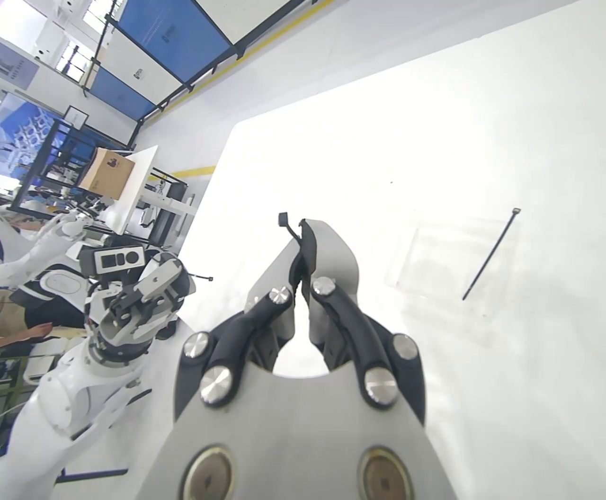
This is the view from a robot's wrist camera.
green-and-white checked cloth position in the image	Green-and-white checked cloth not found.
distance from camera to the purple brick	Not in view.
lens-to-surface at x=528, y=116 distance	0.8 feet.
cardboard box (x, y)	x=107, y=172
